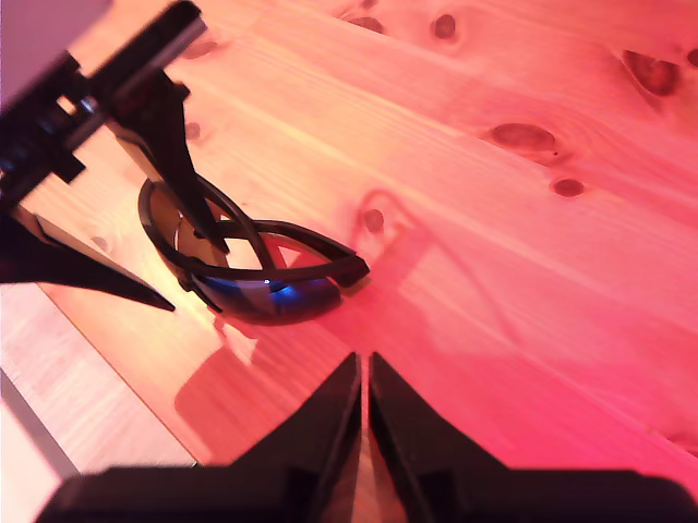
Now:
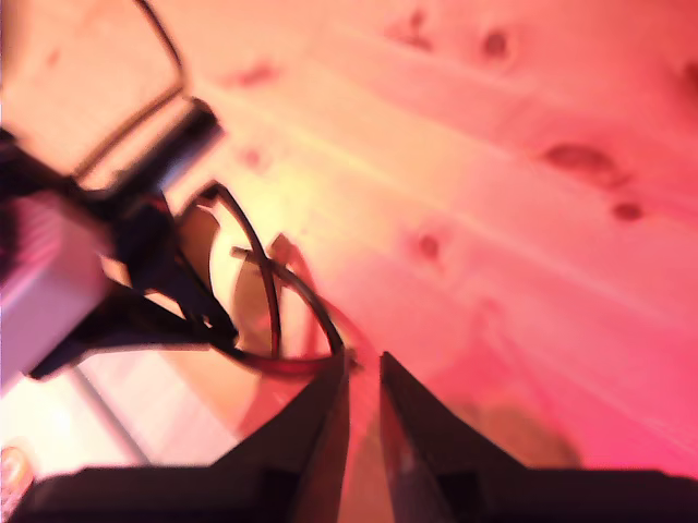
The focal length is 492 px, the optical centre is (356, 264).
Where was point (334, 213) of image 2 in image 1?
[277, 185]
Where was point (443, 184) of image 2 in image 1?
[390, 159]
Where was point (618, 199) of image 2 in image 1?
[561, 176]
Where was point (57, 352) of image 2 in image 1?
moved
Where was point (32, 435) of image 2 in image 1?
out of view
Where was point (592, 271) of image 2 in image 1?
[535, 244]
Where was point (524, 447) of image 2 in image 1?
[464, 418]
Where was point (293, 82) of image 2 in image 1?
[240, 56]
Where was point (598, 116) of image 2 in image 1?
[542, 97]
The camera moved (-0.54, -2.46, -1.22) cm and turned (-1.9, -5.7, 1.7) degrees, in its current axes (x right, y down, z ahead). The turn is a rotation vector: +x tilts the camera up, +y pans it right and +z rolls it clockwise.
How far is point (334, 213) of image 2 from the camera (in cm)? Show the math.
In image 1: (277, 185)
Lens distortion: small
With the camera's turn undone = (277, 185) rotated by (1.9, 5.7, -1.7) degrees = (324, 171)
Parallax in y = 171 − 213 = -42 px
Pixels from centre = 171 − 264 = -93 px
Depth = (focal length × move down − pixels from centre × move ahead) ÷ parallax = (492 × (-2.46) − (-93) × (-1.22)) ÷ (-42) = (-1210.32 − 113.46) ÷ (-42) = -1323.78 ÷ (-42) = 31.5 cm
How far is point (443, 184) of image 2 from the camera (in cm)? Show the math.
In image 1: (390, 159)
Lens distortion: small
With the camera's turn undone = (390, 159) rotated by (1.9, 5.7, -1.7) degrees = (437, 139)
Parallax in y = 139 − 184 = -45 px
Pixels from centre = 139 − 264 = -125 px
Depth = (focal length × move down − pixels from centre × move ahead) ÷ parallax = (492 × (-2.46) − (-125) × (-1.22)) ÷ (-45) = (-1210.32 − 152.5) ÷ (-45) = -1362.82 ÷ (-45) = 30.3 cm
